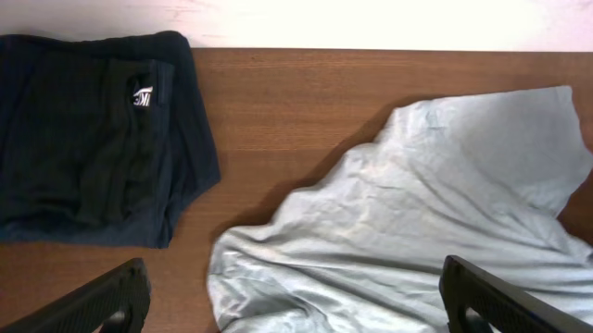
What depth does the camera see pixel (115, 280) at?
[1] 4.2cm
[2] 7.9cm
[2]
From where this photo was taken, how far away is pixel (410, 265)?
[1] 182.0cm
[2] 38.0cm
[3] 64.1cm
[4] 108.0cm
[2]
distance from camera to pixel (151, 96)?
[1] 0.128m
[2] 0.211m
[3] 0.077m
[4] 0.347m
[4]
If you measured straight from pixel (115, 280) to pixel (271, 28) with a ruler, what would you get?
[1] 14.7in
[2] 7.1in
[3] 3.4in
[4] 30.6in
[1]
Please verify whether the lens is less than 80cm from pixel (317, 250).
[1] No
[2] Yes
[2]
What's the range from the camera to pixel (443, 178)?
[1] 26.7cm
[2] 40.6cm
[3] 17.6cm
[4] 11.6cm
[2]
